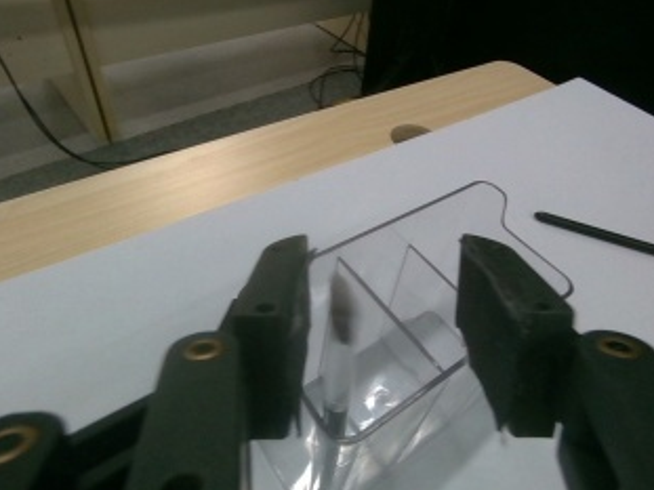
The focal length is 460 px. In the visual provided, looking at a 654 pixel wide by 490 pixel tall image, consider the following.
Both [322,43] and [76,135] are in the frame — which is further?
[322,43]

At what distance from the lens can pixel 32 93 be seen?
1.43 meters

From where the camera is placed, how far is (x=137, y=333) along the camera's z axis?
0.25m

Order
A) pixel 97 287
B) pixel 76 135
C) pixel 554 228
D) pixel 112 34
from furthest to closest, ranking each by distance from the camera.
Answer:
pixel 76 135 → pixel 112 34 → pixel 554 228 → pixel 97 287

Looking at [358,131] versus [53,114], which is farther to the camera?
[53,114]

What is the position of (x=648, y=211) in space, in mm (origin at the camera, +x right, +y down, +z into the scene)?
(265, -28, 364)

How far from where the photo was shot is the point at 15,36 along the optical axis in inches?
42.82

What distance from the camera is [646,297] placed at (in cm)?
30.1

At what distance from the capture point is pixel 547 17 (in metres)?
1.06

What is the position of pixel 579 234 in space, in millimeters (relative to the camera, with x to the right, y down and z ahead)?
(191, -8, 339)

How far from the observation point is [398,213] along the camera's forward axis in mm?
335

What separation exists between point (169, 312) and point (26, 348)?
2.77 inches

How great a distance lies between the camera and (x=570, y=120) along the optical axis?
453 mm

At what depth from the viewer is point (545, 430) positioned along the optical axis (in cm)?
7.7

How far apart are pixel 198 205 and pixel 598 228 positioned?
0.997 feet

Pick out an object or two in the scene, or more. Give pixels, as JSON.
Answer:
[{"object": "dark pen", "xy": [341, 333]}]

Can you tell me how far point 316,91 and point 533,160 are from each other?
1.52 meters

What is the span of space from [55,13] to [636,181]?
4.185 ft
